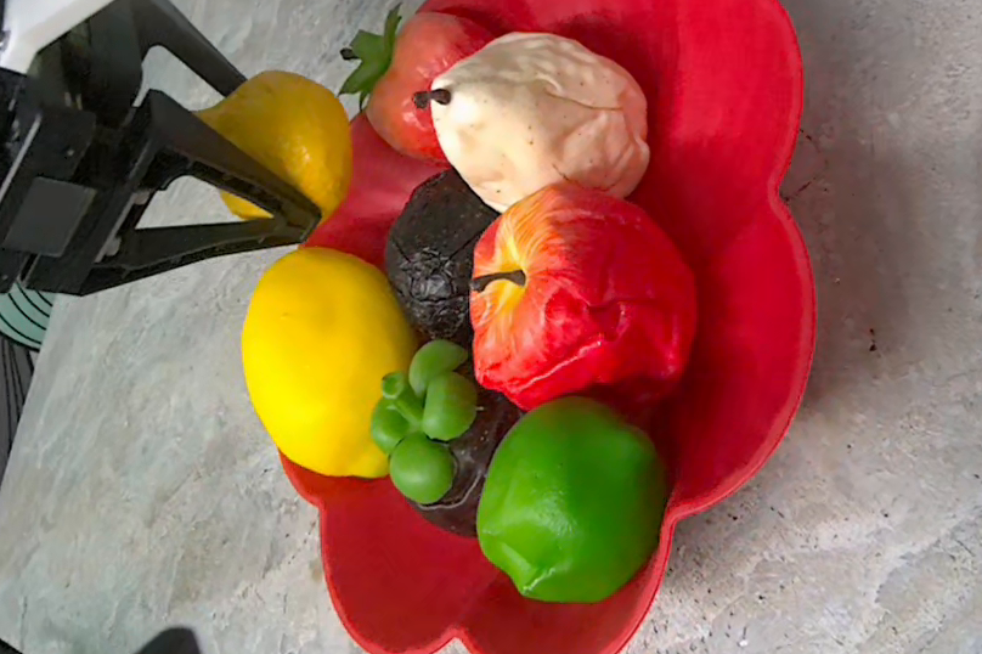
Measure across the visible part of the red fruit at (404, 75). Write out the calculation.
Physical size ≈ 5.0 cm
Edges: (381, 135), (429, 12)
Size in the image = sqrt((429 - 381)^2 + (135 - 12)^2) = 132 px
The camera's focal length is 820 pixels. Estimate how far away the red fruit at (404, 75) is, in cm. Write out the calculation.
Depth = focal length * physical size / size in the image = 820 * 5.0 / 132 = 31.1 cm
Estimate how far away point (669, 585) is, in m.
0.268
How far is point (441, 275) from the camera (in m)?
0.299
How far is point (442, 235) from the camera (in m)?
0.304
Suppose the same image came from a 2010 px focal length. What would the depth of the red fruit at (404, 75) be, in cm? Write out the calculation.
Depth = focal length * physical size / size in the image = 2010 * 5.0 / 132 = 76.1 cm
